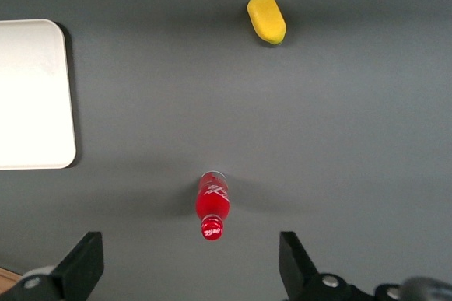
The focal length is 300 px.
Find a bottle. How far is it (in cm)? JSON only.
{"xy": [212, 200], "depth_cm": 43.2}
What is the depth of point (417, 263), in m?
0.583
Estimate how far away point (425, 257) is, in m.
0.580
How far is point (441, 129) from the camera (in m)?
0.541
